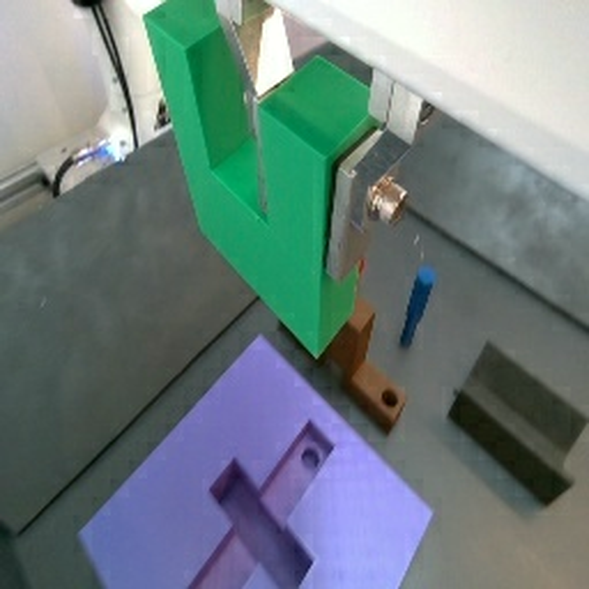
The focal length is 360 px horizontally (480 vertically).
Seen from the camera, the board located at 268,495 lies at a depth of 0.358 m.
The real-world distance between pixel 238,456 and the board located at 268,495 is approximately 0.042 m.
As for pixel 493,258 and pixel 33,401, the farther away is pixel 493,258.
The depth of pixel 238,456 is 0.359 m.
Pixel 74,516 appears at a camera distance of 0.378 m.
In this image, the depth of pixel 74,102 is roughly 0.737 m.
